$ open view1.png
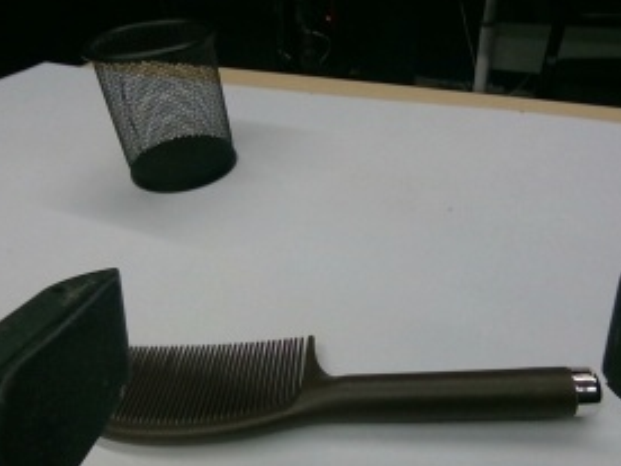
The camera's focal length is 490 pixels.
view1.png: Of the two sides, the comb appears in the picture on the left.
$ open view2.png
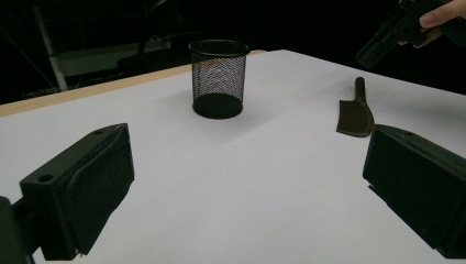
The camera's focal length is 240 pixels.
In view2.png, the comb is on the right.
